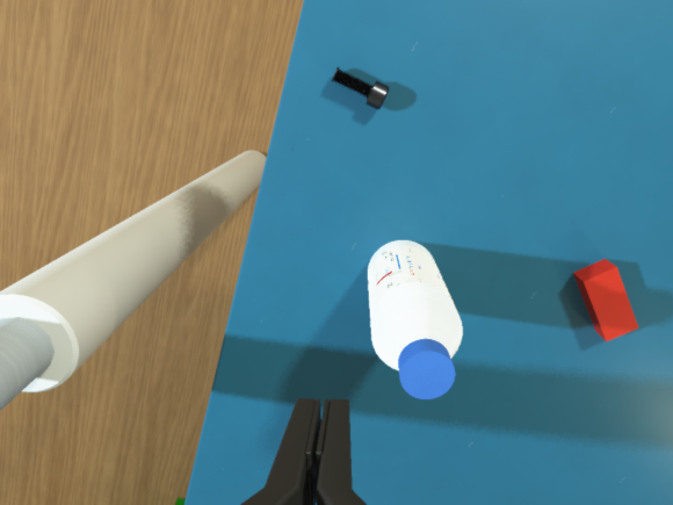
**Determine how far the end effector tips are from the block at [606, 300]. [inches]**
13.4 inches

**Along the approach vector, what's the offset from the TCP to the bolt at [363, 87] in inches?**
10.1 inches

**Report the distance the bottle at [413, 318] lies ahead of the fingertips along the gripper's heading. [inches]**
6.0 inches

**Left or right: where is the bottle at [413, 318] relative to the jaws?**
Right

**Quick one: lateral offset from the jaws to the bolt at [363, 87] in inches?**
Right 0.1 inches

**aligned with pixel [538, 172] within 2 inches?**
No

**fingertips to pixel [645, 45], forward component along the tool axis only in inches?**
11.1 inches

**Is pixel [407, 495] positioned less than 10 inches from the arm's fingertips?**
No

